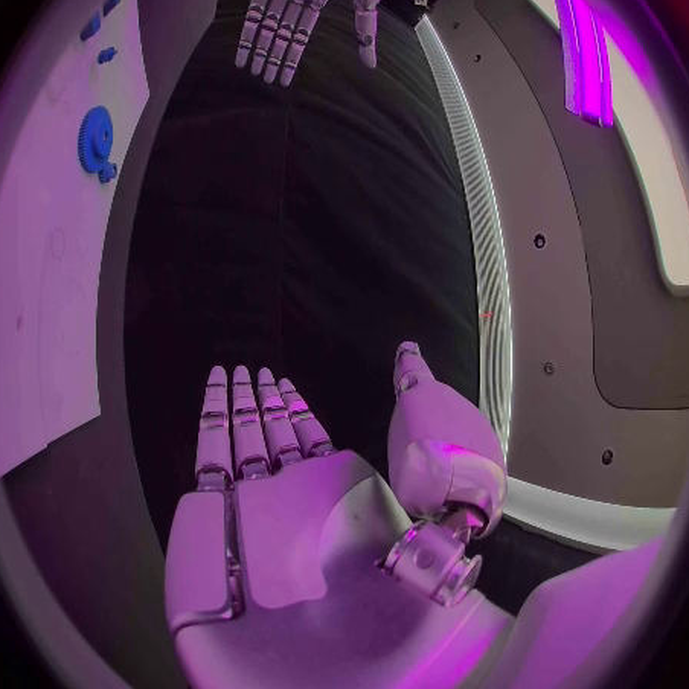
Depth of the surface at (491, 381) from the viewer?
It's 117.8 cm away.
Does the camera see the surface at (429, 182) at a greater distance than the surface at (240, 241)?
Yes
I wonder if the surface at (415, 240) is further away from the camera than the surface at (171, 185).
Yes
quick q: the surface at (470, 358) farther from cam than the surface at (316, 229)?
Yes
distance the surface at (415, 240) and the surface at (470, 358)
Around 72.0 cm, point to point.
